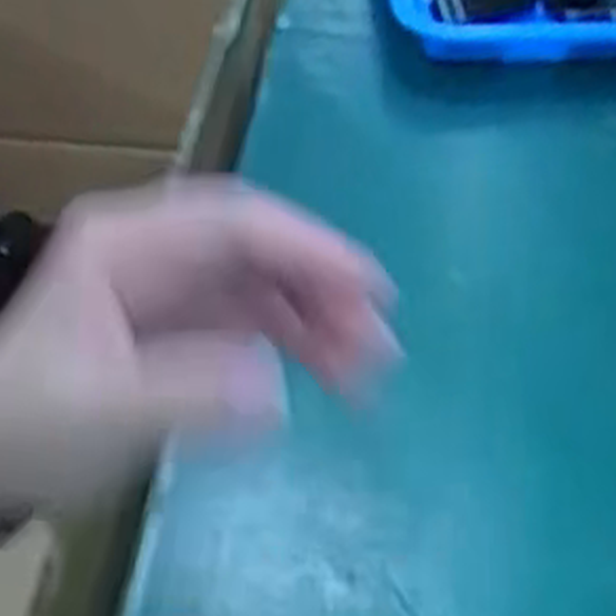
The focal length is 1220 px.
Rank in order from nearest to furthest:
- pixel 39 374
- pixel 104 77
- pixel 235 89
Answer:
pixel 39 374
pixel 235 89
pixel 104 77

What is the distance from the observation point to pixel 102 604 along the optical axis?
0.482 metres

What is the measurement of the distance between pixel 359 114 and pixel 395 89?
25mm

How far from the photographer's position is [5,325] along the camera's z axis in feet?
1.240

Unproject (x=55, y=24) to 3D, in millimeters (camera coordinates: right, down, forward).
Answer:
(-156, -174, 778)

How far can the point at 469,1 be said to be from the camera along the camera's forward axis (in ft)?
2.728

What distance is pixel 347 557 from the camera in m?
0.498

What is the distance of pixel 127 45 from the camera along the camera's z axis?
0.794m

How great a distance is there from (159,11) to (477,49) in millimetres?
193

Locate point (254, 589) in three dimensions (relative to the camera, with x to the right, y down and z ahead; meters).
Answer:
(-0.022, 0.113, 0.480)

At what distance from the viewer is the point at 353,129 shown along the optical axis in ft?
2.446

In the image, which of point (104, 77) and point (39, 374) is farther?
point (104, 77)

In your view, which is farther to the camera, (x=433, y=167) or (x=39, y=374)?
(x=433, y=167)

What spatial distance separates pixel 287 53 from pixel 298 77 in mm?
15

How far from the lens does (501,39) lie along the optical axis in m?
0.736

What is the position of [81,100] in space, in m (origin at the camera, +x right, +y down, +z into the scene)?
(-0.153, -0.139, 0.841)

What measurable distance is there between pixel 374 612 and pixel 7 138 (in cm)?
52.8

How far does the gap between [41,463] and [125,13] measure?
445 mm

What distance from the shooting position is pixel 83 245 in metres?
0.365

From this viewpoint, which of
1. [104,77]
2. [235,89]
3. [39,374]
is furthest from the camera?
[104,77]

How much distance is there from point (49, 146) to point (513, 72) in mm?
331

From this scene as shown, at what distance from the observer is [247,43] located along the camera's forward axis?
0.726 metres
